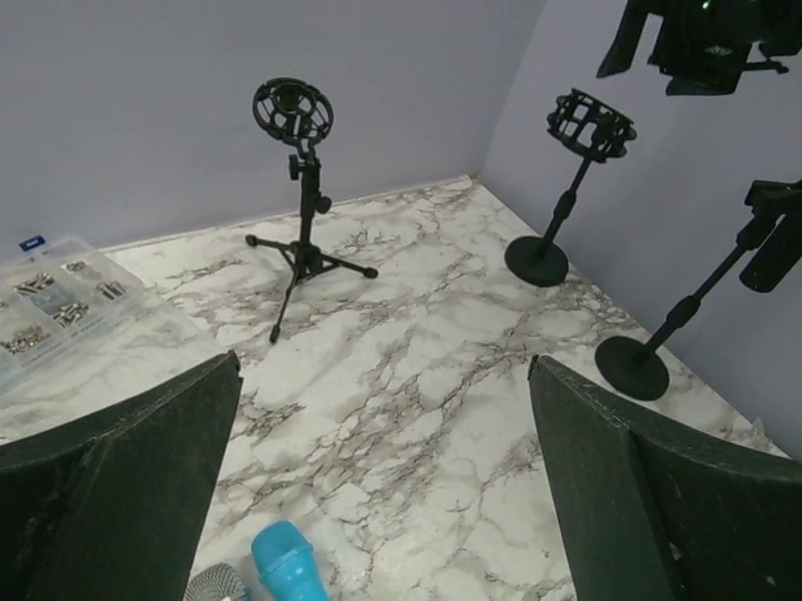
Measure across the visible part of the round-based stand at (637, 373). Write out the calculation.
Actual size ≈ 10.6 cm
Endpoints: (605, 341), (660, 396)
Size in the image = √((660 - 605)² + (396 - 341)²) = 78 px
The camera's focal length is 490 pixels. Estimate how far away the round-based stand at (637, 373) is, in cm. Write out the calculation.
Distance = focal length × actual size / size in the image = 490 × 10.6 / 78 = 66.6 cm
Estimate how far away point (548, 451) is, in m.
0.13
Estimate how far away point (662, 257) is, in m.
0.79
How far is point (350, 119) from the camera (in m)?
0.75
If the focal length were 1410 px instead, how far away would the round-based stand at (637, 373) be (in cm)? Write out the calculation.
Distance = focal length × actual size / size in the image = 1410 × 10.6 / 78 = 191.6 cm
